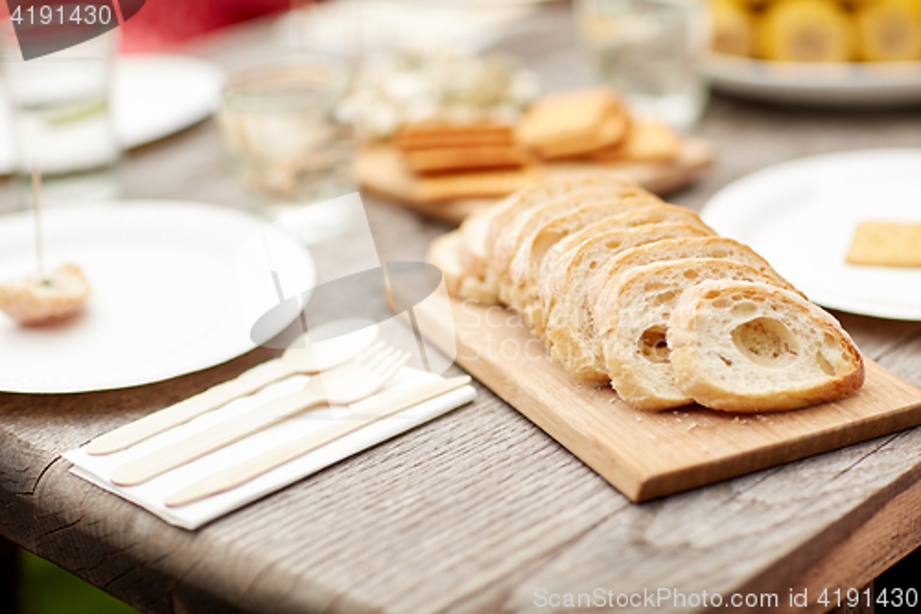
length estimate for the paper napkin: 6.6 inches
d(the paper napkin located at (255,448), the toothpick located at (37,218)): 7.9 inches
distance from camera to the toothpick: 25.0 inches
